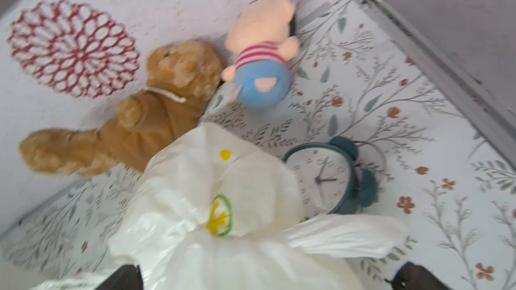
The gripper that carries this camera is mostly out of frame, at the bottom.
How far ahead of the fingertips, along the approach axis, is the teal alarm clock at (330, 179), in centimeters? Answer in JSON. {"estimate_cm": 17.5}
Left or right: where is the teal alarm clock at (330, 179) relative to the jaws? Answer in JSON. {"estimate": "right"}
